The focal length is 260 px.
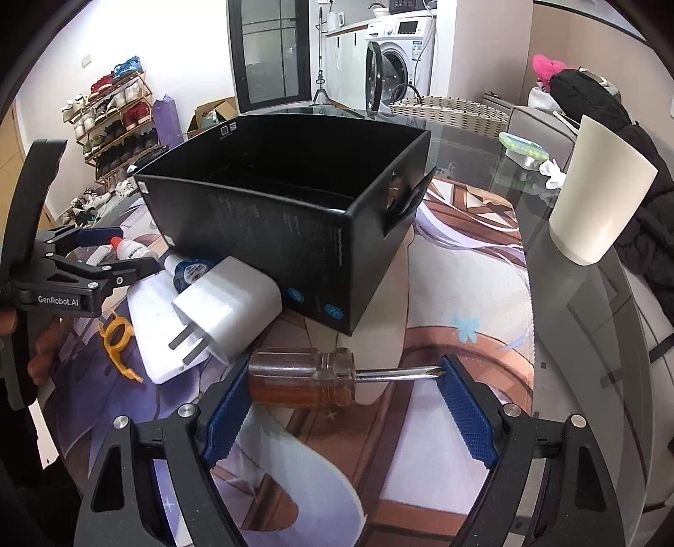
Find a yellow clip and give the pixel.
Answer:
[116,337]

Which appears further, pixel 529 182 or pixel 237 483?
pixel 529 182

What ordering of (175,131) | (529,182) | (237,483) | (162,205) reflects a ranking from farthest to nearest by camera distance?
(175,131) > (529,182) > (162,205) > (237,483)

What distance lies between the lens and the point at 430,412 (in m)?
0.108

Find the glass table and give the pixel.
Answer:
(590, 315)

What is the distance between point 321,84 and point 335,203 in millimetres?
2724

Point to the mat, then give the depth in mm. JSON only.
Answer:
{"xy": [442, 294], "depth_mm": 151}

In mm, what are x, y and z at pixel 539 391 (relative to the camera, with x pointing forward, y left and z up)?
(110, -108, -57)

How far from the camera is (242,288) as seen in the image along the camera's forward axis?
11.5 cm

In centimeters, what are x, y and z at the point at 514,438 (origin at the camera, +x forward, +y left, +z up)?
(5.5, -4.8, -4.3)

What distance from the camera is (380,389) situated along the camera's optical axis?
0.381ft

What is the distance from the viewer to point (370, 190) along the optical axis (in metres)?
0.084

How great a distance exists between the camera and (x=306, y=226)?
0.282 feet

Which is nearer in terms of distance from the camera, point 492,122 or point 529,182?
point 529,182

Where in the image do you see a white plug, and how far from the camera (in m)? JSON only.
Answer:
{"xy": [228, 306], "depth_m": 0.107}

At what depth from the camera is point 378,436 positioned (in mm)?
102

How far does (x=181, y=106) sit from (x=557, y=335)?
91.79 inches

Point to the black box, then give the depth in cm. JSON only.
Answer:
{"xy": [270, 227], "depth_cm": 9.5}

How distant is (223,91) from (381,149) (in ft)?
6.991

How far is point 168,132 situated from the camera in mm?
1207

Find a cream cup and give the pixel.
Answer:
(598, 201)

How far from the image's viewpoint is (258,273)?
12.3 centimetres

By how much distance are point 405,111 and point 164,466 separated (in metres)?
0.976
